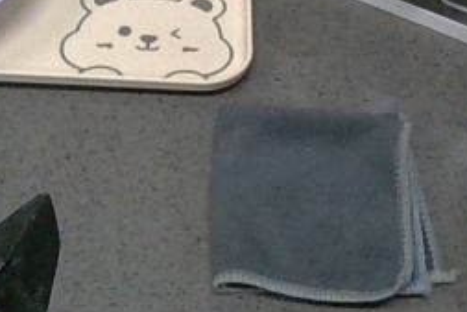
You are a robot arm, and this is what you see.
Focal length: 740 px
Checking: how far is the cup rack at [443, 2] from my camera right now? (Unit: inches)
22.7 in

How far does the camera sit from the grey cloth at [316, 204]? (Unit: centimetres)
41.0 cm

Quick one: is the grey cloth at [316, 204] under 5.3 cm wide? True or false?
False

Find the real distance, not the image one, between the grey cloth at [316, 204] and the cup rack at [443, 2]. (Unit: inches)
9.1 in

